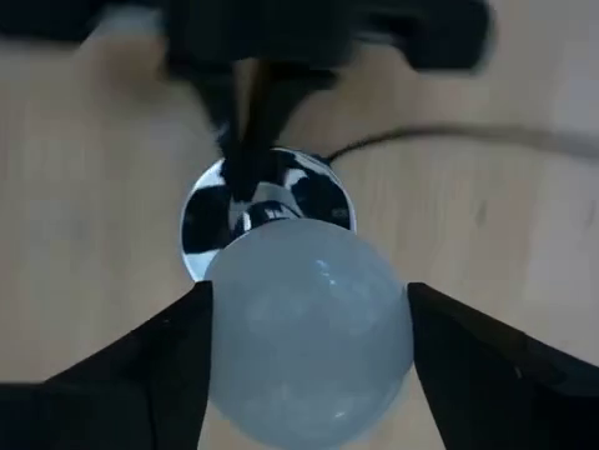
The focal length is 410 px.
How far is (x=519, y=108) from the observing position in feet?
0.819

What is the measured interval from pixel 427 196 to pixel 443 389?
0.584ft

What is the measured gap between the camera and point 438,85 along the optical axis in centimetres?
24.1

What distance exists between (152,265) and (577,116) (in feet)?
0.881

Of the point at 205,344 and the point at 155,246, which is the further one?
the point at 155,246

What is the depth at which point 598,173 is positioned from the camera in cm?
26.2

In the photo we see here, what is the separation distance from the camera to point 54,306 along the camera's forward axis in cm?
22.6

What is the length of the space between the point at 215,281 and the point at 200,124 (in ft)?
0.478

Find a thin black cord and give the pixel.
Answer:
(453, 131)

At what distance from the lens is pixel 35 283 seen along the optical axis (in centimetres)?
22.3

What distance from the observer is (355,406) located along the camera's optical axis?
97mm

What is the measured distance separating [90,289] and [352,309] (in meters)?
0.188

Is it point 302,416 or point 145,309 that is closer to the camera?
point 302,416

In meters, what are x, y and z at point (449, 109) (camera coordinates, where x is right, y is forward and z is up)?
(0.088, 0.244, 0.068)

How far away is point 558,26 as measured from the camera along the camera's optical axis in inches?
9.67

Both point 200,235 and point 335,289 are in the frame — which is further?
point 200,235

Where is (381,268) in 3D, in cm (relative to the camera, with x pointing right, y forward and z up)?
(2.1, 10.5, -1.1)

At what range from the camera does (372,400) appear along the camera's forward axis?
9.8 centimetres
